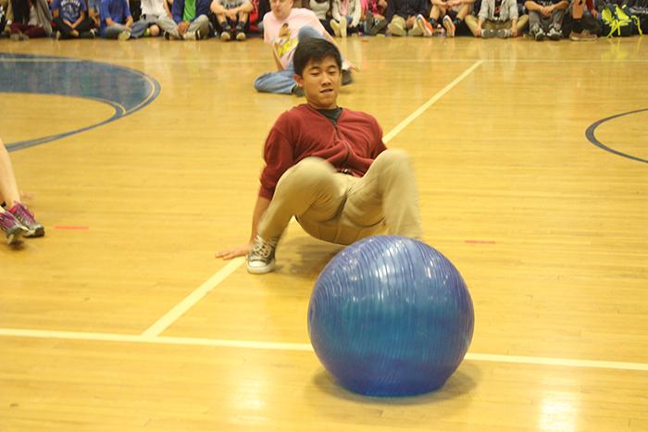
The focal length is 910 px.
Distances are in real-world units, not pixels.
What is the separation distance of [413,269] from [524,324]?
2.85 ft

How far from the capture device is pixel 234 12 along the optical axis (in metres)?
14.9

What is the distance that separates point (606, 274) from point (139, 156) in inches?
146

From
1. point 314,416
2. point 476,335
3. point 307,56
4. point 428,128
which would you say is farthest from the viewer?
point 428,128

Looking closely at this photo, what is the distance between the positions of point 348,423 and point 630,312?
1.40 metres

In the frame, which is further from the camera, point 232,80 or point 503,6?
point 503,6

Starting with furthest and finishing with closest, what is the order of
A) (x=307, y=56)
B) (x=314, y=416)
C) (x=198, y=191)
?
(x=198, y=191), (x=307, y=56), (x=314, y=416)

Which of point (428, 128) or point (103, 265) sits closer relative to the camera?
point (103, 265)

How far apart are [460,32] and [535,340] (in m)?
12.0

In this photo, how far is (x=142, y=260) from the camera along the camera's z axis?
4.40 meters

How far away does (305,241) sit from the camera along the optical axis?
4629 mm

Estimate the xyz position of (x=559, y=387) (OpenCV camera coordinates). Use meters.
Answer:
(0.77, 0.56, 2.98)

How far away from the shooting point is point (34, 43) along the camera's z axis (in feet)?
50.8

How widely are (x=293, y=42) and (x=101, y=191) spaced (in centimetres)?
365

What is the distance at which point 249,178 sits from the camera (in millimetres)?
5879

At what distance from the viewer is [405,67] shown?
10828mm

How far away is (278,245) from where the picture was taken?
451 cm

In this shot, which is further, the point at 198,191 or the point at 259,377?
the point at 198,191

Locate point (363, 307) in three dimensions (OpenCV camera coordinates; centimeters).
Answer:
(12, 28, 279)

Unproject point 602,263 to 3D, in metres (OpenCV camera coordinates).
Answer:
(1.27, 0.21, 4.13)

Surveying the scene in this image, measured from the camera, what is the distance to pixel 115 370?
3.21 metres

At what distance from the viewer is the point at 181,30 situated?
50.3 ft

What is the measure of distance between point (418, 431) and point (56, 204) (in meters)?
3.34
